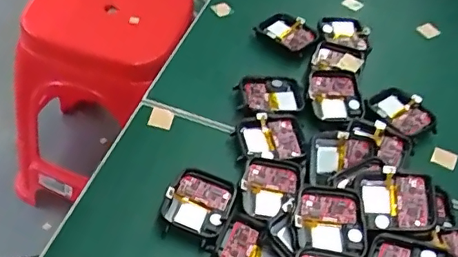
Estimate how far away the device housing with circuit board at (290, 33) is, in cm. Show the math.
Opposite edges: (266, 19), (312, 44)
True size ≈ 4.2 cm
Size in pixels = √((312 − 266)² + (44 − 19)²) = 52 px
Focal length ≈ 530 px
Depth = focal length × true size / size in pixels = 530 × 4.2 / 52 = 42.8 cm
